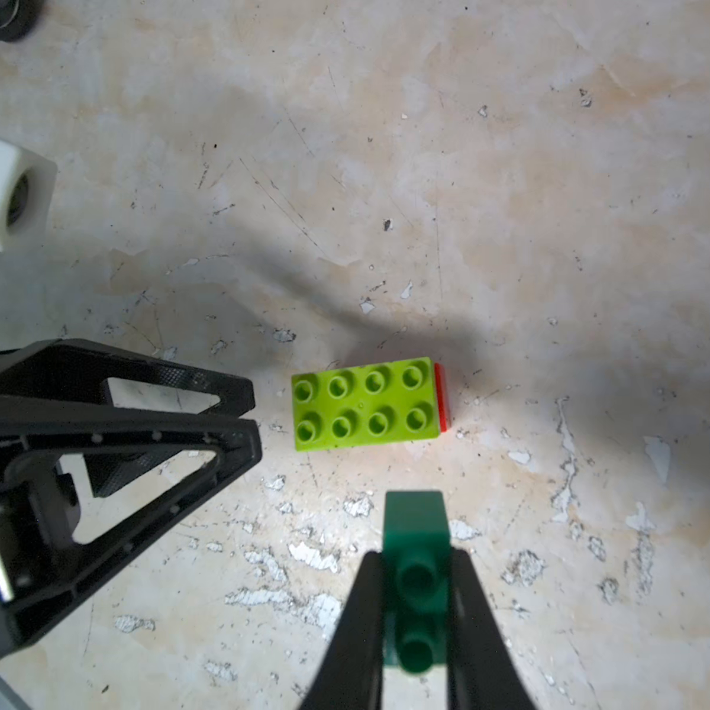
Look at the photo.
What is the true length of the lime-green studded plastic lego brick located at (x=365, y=405), not its size in pixels? Give it in millimeters. Return JSON. Answer: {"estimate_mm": 62}
